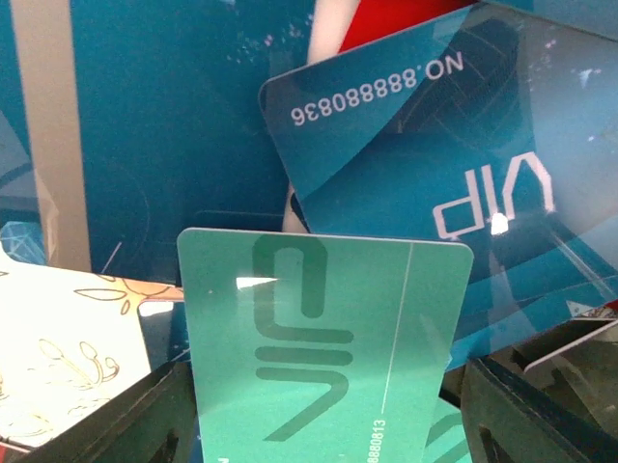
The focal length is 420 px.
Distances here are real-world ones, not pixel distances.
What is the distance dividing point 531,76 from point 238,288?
0.208ft

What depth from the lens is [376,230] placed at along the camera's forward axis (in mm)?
76

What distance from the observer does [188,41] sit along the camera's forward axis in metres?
0.066

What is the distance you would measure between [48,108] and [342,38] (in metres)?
0.051

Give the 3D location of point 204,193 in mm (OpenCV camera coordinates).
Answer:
(-19, -7, 77)

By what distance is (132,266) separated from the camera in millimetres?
85

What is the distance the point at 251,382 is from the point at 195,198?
4.3cm

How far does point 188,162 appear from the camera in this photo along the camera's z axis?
0.244 feet

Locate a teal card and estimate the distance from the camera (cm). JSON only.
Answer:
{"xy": [319, 338], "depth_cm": 8.6}

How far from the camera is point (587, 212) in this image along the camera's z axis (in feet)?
0.239

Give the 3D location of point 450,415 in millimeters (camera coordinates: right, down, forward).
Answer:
(33, 44, 96)

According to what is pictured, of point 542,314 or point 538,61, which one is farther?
point 542,314

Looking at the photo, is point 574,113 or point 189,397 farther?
point 189,397

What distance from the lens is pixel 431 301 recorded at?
0.265 feet

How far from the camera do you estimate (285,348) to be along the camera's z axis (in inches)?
3.44

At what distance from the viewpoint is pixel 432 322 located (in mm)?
83
